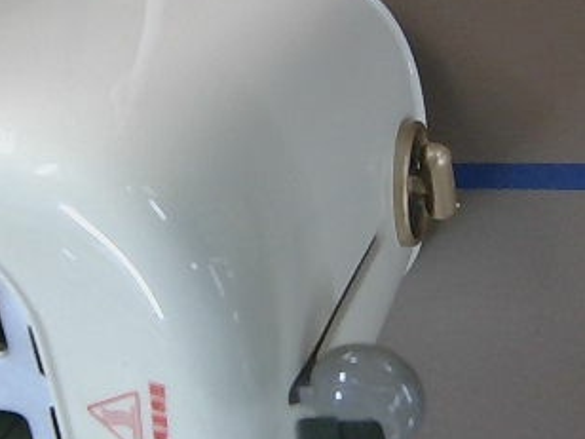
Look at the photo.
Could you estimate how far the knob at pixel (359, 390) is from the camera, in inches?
7.2 in
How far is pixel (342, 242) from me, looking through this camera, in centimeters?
21.8 cm
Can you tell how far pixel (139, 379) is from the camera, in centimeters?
17.7 cm
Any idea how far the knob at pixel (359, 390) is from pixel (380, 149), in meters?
0.082 m
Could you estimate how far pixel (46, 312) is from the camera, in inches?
6.9 in
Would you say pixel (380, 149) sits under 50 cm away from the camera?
yes
